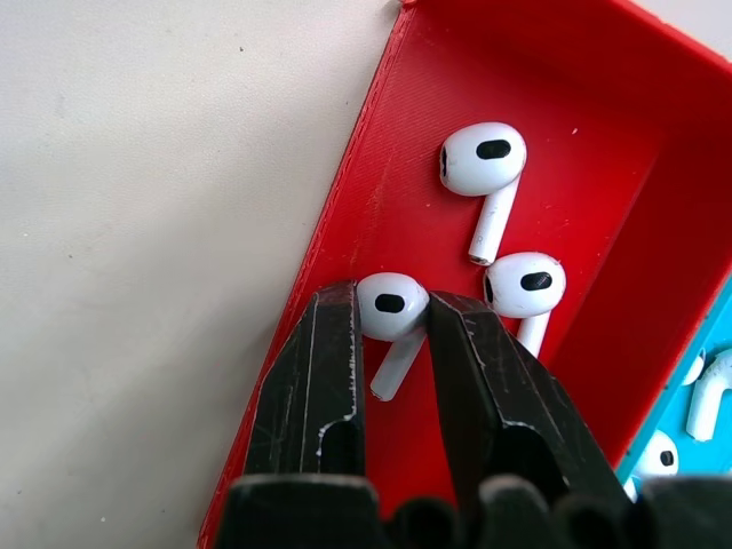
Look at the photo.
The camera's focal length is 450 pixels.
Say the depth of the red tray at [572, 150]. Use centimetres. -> about 11 centimetres
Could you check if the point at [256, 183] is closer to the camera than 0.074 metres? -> no
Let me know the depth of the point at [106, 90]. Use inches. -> about 4 inches
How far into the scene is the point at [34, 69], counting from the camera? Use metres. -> about 0.09 metres
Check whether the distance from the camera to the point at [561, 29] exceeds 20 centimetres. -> no
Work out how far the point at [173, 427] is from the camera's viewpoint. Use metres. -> about 0.11 metres
